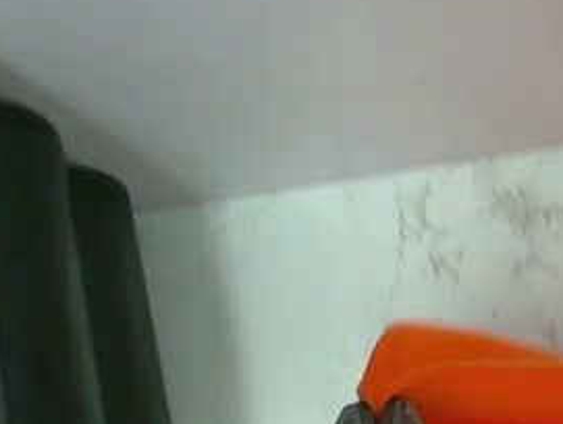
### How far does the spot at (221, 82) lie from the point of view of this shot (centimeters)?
32.1 centimeters

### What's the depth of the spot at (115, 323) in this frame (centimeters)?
34.2 centimeters

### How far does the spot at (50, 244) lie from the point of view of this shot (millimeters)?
311 millimeters

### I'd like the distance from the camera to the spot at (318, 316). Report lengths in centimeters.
37.2 centimeters

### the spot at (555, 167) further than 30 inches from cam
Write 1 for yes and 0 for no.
0

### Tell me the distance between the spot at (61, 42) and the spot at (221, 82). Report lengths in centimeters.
5.8 centimeters

